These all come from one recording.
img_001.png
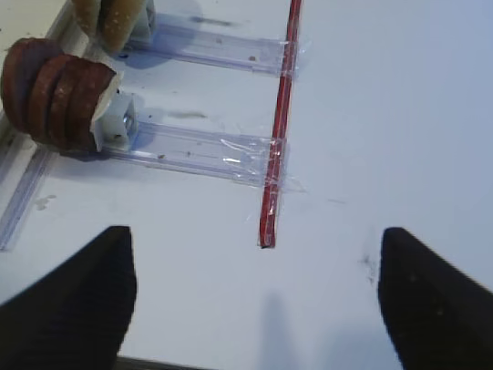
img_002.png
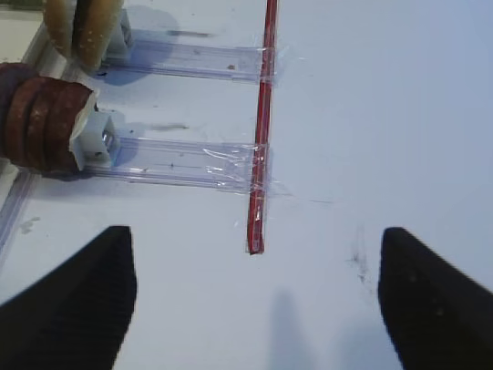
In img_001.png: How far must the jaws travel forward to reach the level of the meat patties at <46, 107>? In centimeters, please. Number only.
16.9
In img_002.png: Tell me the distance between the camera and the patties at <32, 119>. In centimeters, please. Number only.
28.1
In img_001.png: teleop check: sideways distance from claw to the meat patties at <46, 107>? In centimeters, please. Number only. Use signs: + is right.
-13.0
